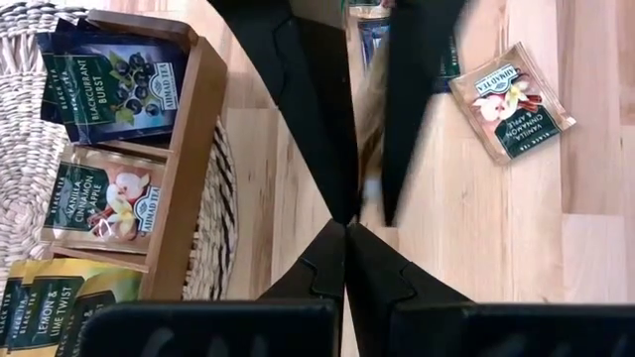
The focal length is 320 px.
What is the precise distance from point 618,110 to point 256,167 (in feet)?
0.927

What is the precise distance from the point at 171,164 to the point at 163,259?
0.064 m

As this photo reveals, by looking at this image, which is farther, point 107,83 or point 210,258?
point 210,258

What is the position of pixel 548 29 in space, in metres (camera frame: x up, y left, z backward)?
(0.121, -0.181, -0.252)

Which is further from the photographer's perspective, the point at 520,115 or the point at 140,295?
the point at 520,115

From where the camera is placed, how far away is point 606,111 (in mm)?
243

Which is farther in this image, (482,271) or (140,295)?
(482,271)

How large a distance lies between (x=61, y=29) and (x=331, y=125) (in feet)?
0.710

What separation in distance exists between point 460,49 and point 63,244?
12.65 inches

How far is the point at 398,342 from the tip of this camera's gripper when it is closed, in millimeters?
53

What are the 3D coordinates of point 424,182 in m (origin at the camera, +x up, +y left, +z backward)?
(-0.001, -0.081, -0.249)

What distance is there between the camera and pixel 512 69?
0.248m

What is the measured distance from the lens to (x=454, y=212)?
24.5 cm

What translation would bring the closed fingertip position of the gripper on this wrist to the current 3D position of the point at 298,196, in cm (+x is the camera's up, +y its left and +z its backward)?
(0.7, 2.7, -14.6)

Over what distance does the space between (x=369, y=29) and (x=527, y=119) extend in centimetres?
14.2

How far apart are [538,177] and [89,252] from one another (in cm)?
32.6

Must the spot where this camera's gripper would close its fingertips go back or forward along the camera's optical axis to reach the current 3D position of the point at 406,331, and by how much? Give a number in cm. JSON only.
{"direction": "back", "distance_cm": 5.5}

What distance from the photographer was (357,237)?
0.090 m

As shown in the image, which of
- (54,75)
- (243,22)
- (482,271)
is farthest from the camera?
(482,271)

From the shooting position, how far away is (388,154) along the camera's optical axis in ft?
0.242

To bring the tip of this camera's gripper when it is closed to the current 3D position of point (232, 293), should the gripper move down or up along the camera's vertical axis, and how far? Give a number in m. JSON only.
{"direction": "down", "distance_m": 0.069}

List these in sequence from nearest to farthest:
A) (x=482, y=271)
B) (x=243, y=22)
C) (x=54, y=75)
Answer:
(x=243, y=22), (x=54, y=75), (x=482, y=271)

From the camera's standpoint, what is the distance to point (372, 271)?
0.073 metres

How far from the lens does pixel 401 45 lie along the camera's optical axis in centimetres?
6.1

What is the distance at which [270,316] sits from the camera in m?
0.034

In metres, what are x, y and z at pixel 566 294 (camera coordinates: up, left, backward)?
(-0.083, -0.181, -0.233)

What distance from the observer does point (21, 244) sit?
26.4 centimetres
